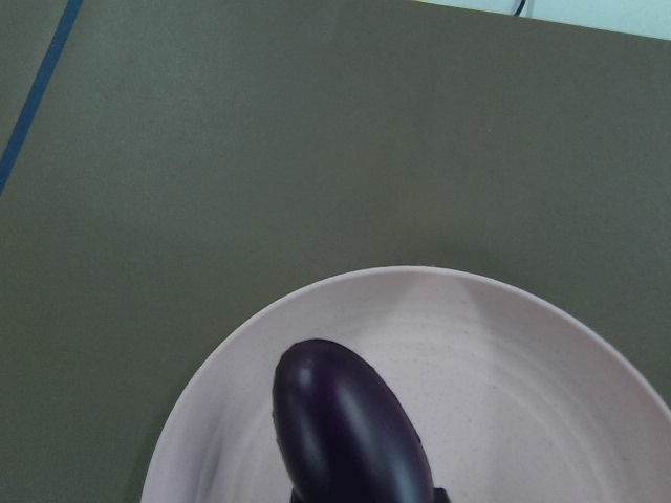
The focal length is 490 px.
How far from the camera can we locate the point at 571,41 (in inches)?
10.25

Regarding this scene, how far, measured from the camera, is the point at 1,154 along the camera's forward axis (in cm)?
29.4

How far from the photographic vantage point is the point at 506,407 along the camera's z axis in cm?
22.0

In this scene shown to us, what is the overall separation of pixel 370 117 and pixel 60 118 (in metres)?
0.188

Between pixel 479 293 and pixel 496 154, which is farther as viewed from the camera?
pixel 496 154

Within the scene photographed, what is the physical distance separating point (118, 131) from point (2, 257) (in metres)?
0.098

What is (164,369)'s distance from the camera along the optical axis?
252 millimetres

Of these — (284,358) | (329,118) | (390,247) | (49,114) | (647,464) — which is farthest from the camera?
(49,114)

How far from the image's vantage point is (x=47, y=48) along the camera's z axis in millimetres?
307

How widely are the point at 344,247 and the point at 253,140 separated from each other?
0.081 meters

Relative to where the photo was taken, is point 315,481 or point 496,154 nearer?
point 315,481

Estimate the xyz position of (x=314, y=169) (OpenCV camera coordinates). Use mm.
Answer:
(-12, -46, 264)

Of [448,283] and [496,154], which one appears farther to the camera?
[496,154]

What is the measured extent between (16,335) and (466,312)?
0.789 feet

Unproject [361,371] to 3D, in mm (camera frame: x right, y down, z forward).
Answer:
(7, 34, 141)

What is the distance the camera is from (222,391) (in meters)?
0.223

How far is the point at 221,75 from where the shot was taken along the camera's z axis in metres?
0.285

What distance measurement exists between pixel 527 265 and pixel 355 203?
0.299ft

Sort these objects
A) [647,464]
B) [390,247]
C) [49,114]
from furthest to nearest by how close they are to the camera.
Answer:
[49,114] → [390,247] → [647,464]

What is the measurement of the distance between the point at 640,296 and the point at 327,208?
156 millimetres

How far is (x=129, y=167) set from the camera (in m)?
0.280

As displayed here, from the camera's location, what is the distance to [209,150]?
0.275 meters

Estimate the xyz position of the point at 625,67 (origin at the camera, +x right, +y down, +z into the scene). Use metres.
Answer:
(0.151, -0.098, 0.253)
